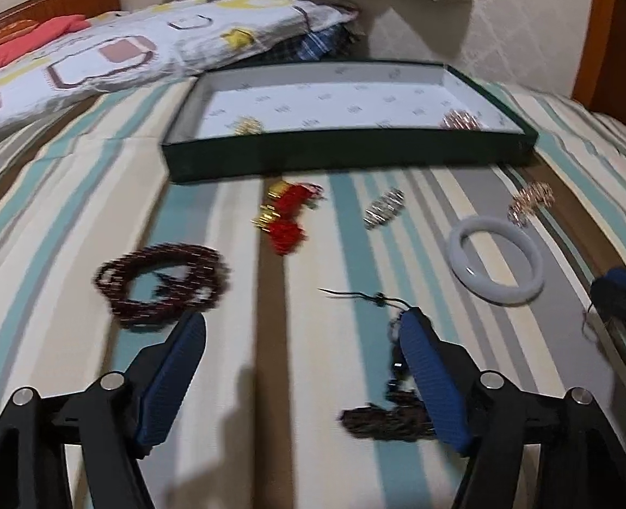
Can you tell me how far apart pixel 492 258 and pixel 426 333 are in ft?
0.409

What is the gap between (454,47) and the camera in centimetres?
77.8

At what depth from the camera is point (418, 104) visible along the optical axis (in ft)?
1.156

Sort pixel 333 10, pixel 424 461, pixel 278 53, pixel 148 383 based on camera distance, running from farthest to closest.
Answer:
pixel 333 10 → pixel 278 53 → pixel 424 461 → pixel 148 383

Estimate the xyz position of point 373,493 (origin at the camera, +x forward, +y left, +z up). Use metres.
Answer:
(0.106, -0.024, -0.095)

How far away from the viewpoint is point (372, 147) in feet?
0.792

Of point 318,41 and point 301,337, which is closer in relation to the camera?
point 301,337

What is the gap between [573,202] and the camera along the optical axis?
23.2cm

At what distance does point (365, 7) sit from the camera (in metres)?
0.853

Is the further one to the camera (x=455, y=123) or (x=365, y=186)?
(x=455, y=123)

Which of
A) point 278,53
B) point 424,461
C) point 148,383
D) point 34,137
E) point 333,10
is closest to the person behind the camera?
point 148,383

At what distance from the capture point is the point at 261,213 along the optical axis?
0.211 meters

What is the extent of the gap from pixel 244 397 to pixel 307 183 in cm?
14.8

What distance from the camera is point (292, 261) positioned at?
0.626 ft

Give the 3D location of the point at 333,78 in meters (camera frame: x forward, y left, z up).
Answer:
(0.388, -0.028, 0.225)

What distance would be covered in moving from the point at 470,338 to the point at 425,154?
0.515ft

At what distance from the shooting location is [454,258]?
0.599ft

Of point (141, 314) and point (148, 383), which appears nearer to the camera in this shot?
point (148, 383)

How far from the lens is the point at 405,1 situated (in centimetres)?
76.4

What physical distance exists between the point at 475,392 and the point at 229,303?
130 mm

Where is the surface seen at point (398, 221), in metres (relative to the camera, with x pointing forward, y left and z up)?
(0.215, -0.056, 0.021)

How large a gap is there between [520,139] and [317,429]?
0.280m

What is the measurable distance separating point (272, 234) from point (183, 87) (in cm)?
34.0
